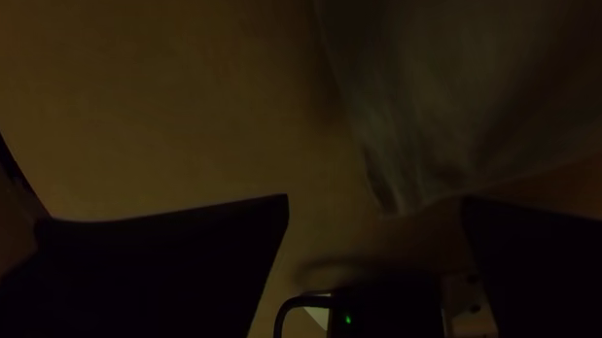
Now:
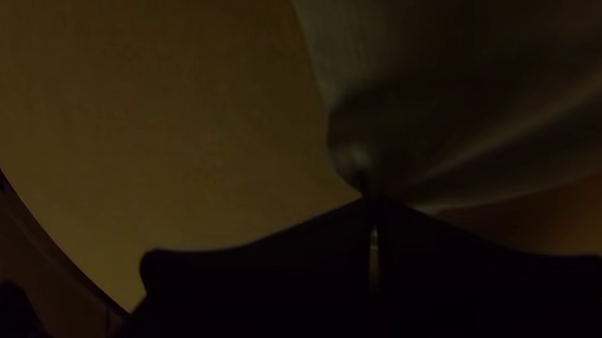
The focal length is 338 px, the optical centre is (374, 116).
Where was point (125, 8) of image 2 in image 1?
out of view
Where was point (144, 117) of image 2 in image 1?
[147, 79]
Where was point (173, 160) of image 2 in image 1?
[174, 126]
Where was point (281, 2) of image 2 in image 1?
out of view
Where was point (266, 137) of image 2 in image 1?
[268, 99]
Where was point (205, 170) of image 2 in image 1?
[205, 136]
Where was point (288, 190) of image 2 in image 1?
[289, 160]
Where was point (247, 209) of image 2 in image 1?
[247, 181]
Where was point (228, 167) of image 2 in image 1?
[228, 133]
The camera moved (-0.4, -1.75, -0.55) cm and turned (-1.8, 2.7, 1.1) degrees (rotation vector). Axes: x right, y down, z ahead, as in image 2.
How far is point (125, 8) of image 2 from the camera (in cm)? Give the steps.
Match in image 1: out of view, so can't triangulate
Estimated depth ≈ 9.5 cm
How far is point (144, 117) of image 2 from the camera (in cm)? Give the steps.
Match in image 1: (147, 79)
Lens distortion: too large to triangulate
Estimated depth ≈ 11.8 cm
